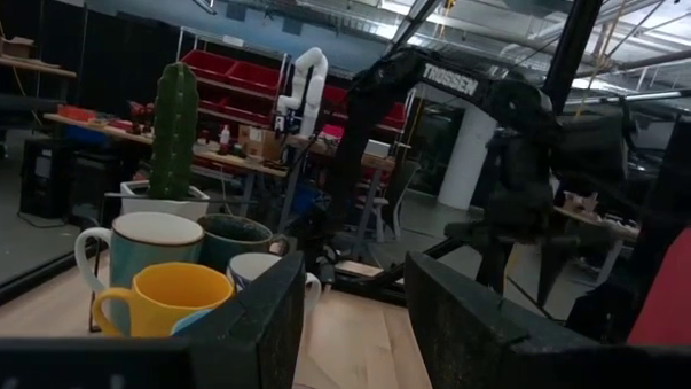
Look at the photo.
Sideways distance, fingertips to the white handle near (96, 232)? Left 269 millimeters
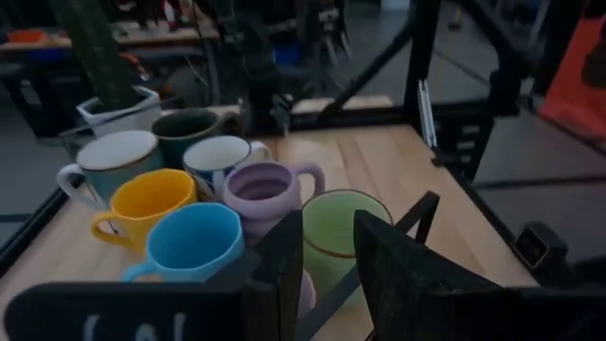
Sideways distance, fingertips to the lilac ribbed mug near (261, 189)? Left 65 millimeters
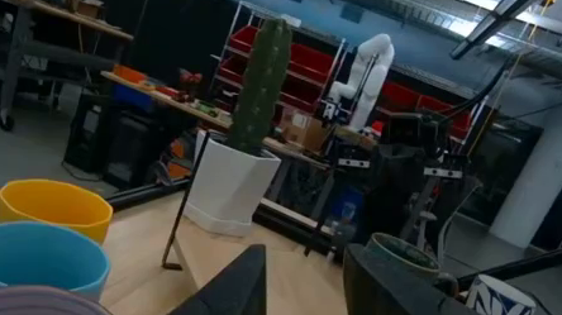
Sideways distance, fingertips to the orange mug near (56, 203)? Left 206 millimeters
